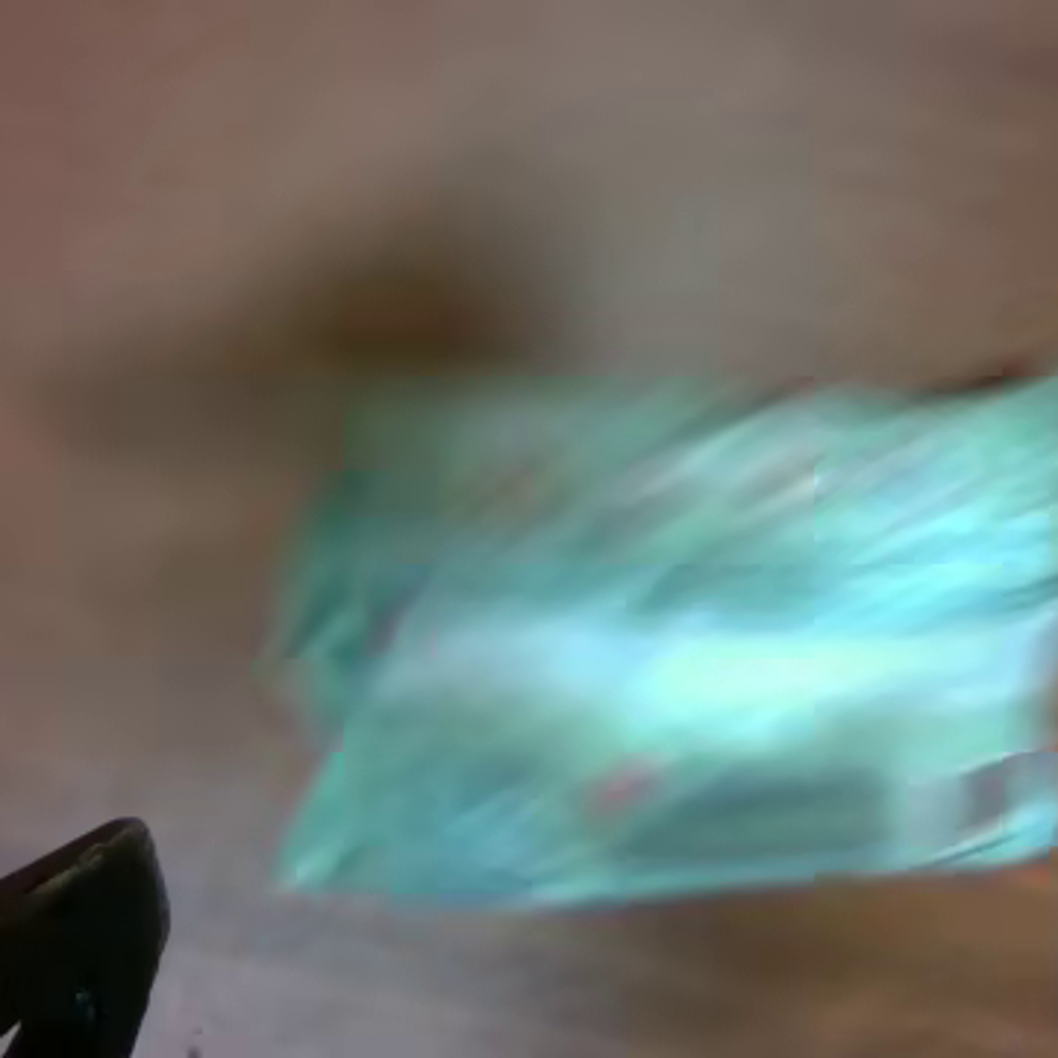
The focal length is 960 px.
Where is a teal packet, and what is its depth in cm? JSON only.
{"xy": [689, 618], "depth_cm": 15.6}
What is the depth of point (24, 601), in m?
0.138
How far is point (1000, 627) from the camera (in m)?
0.166
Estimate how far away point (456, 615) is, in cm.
15.0
